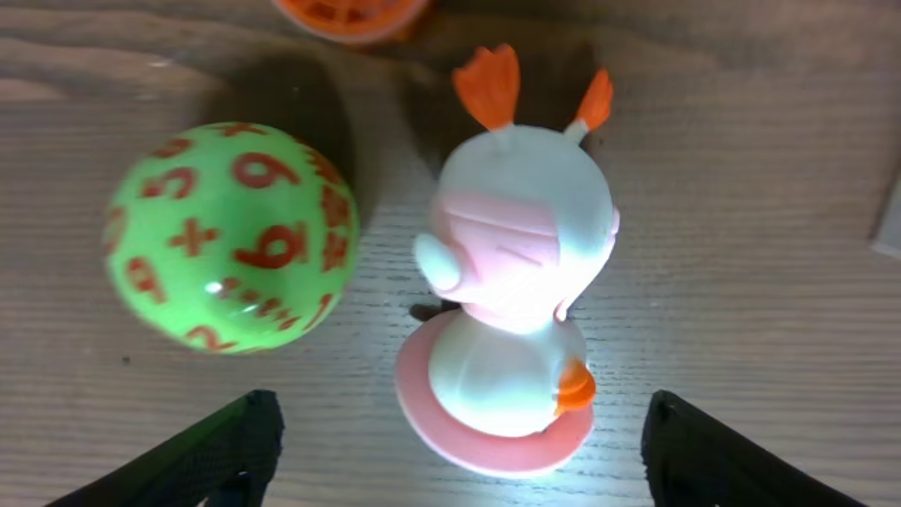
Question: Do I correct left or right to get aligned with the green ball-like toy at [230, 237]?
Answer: Left.

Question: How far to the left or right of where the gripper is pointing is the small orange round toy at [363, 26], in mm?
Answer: Left: 24 millimetres.

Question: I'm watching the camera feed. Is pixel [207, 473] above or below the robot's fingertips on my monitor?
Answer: Below.

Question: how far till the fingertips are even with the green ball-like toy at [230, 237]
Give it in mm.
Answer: Approximately 24 millimetres.

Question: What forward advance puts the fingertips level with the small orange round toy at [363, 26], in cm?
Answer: Approximately 6.9 centimetres.

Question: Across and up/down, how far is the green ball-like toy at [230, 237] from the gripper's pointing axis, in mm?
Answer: Left: 50 millimetres, up: 30 millimetres.

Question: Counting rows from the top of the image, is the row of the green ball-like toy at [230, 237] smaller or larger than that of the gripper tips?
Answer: Smaller.

